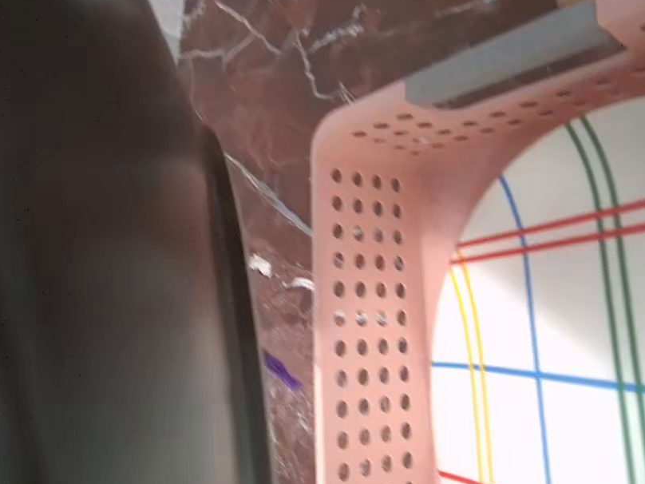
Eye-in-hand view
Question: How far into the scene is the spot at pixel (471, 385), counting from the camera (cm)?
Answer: 31.4

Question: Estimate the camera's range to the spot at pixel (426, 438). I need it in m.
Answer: 0.336

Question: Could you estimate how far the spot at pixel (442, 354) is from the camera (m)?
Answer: 0.331

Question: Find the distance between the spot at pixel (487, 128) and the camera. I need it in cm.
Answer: 29.2

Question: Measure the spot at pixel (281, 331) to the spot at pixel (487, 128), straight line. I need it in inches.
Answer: 9.1

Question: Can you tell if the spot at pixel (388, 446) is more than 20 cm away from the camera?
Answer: Yes

